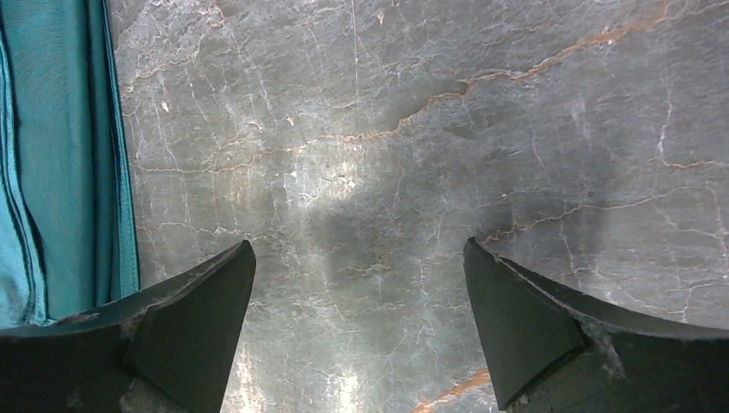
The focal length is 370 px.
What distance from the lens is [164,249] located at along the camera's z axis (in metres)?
0.21

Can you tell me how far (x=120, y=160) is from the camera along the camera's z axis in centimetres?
20.6

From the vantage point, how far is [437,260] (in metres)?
0.16

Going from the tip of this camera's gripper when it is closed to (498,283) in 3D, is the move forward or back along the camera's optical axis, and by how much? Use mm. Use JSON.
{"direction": "back", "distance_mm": 36}

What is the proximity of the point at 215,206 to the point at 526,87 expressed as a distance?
0.503ft

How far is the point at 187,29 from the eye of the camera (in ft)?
0.58

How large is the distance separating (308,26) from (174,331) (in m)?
0.13

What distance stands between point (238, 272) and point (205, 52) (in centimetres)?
11.1

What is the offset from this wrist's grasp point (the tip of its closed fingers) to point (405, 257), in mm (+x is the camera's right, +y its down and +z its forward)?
(20, 5, 14)

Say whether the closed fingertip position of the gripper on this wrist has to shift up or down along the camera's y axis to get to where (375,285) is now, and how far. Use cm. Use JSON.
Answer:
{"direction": "down", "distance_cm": 1.9}

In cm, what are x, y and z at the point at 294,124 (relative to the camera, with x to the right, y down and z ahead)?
(-3.1, -3.8, 16.8)

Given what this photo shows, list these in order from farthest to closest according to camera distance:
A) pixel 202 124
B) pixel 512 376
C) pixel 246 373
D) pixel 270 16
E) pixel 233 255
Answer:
pixel 246 373, pixel 202 124, pixel 270 16, pixel 233 255, pixel 512 376

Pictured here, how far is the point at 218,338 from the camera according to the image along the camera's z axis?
113 mm

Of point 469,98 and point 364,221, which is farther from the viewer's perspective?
point 364,221

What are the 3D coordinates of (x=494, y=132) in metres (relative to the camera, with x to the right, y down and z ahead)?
(0.050, -0.029, 0.141)

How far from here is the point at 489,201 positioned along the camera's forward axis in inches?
5.79

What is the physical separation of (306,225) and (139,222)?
0.352 ft

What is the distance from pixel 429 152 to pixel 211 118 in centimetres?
10.8

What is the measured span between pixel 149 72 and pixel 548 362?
0.21 meters

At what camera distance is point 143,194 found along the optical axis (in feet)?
0.68

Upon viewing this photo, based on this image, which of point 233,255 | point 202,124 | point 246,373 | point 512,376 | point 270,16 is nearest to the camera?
point 512,376

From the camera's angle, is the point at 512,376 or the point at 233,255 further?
the point at 233,255

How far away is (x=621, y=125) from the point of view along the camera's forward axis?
12.8cm

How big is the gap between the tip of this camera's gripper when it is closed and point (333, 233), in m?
0.03

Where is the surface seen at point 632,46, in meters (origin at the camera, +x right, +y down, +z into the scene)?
(0.090, -0.054, 0.122)

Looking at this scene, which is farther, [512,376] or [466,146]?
[466,146]

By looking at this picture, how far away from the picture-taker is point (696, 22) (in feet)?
0.38
